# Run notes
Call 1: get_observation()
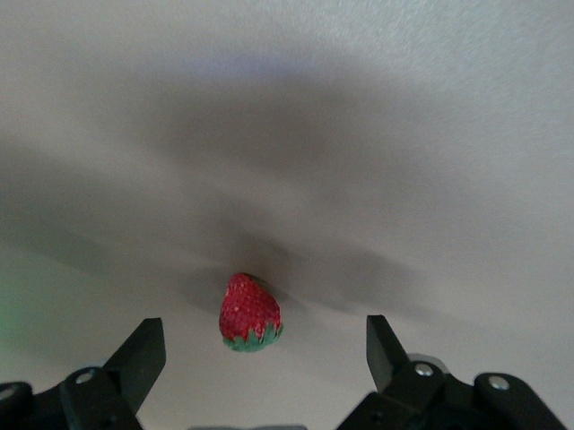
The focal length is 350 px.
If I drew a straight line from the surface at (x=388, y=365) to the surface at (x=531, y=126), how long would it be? Around 10.8cm
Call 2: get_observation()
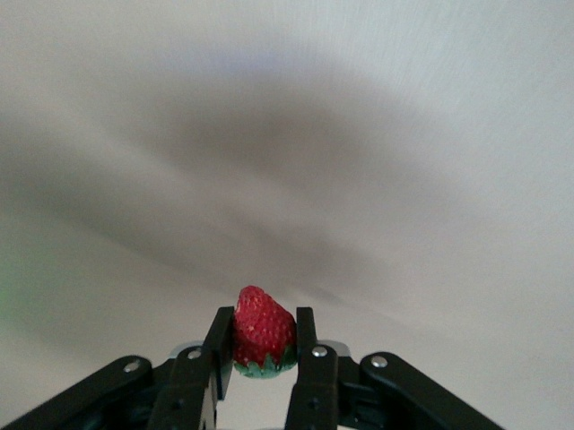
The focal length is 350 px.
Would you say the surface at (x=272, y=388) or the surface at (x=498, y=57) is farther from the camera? The surface at (x=498, y=57)
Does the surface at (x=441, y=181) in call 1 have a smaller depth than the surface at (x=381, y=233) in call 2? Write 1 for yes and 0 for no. 1
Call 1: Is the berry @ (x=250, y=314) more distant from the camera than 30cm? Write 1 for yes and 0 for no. 0
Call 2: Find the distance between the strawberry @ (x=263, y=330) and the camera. Around 13.3cm
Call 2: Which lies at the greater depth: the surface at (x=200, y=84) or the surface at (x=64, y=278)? The surface at (x=64, y=278)
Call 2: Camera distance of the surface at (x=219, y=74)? Around 15.0cm
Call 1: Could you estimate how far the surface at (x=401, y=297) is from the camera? Around 17.4cm
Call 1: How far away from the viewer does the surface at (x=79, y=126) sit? Around 15.5cm
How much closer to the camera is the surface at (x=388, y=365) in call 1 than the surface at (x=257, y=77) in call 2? 3.1cm
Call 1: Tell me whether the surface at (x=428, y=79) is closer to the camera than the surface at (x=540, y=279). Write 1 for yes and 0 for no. 1
